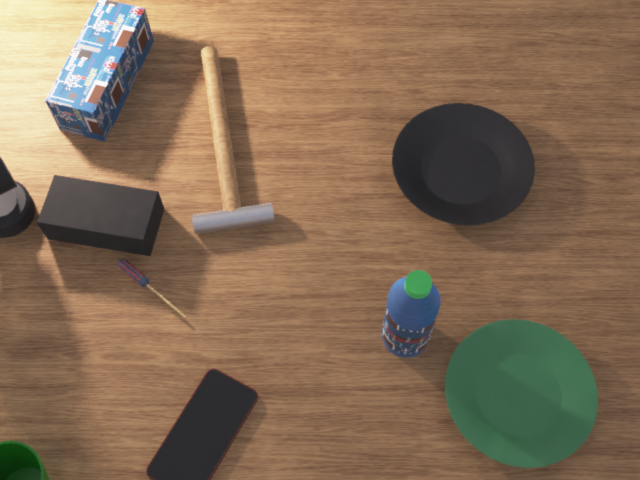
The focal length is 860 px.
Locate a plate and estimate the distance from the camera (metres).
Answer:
(463, 164), 1.229 metres

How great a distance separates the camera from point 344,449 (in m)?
1.057

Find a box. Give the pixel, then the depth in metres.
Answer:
(101, 215), 1.142 metres

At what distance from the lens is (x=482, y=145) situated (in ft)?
4.078

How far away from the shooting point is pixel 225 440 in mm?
1054

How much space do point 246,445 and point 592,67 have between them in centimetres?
76.3

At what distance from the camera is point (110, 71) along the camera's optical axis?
1217 millimetres

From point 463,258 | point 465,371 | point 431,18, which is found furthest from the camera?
point 431,18

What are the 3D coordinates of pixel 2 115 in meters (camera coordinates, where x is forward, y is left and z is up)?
(1.275, 0.471, 0.184)

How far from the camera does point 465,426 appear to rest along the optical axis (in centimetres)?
105.2

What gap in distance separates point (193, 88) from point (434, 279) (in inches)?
18.33

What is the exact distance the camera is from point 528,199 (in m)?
1.209

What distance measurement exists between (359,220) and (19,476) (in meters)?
0.545

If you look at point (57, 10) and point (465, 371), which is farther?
point (57, 10)

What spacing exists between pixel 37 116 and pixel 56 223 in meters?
0.222

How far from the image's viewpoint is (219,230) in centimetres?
118.0

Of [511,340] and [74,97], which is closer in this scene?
[511,340]

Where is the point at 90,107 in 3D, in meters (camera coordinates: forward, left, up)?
(1.190, 0.318, 0.183)

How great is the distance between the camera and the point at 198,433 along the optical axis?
1058mm
